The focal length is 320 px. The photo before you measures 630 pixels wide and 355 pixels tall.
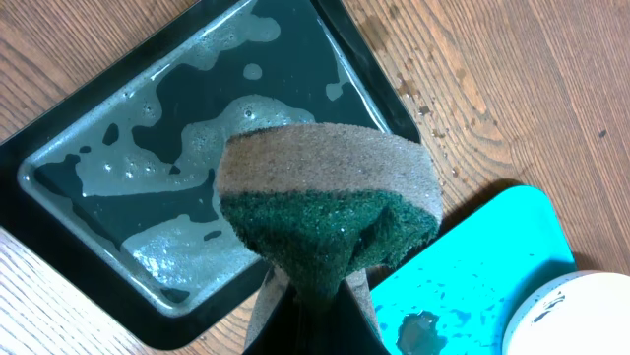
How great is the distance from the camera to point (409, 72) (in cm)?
28.8

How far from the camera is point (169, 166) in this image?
0.25 m

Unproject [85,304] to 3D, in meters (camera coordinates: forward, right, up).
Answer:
(0.265, -0.193, -0.105)

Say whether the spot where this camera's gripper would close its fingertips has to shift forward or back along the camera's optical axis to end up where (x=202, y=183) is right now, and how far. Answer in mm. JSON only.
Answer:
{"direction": "forward", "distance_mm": 166}

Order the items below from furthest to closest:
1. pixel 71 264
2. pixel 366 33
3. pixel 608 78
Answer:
1. pixel 608 78
2. pixel 366 33
3. pixel 71 264

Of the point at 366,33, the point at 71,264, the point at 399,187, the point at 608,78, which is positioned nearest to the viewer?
the point at 399,187

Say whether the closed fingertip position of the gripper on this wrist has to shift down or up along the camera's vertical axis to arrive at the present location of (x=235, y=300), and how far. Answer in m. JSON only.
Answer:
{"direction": "down", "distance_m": 0.065}

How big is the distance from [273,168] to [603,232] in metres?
0.48

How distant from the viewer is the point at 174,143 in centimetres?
25.0

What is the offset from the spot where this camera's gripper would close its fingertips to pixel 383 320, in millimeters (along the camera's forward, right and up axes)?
(236, 71, -114)

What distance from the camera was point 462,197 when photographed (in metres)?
0.33

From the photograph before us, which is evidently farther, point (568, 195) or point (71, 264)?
point (568, 195)

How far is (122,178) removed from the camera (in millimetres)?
247

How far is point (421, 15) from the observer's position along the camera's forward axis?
280mm

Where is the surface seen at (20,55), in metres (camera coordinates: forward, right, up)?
(0.220, -0.205, 0.085)

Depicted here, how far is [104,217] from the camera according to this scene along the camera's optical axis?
0.25 metres

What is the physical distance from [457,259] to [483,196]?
72mm

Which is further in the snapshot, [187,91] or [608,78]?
[608,78]

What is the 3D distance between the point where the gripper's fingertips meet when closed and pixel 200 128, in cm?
19.5

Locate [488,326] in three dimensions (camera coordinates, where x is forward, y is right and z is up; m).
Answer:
(0.367, 0.200, -0.172)

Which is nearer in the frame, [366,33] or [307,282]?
[307,282]

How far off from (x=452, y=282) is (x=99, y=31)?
1.274ft

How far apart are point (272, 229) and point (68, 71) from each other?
24.7cm

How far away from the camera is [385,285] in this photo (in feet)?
1.05

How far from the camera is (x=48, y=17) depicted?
0.22 meters

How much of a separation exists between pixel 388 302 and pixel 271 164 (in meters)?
0.30

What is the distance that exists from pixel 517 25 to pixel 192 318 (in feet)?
1.31
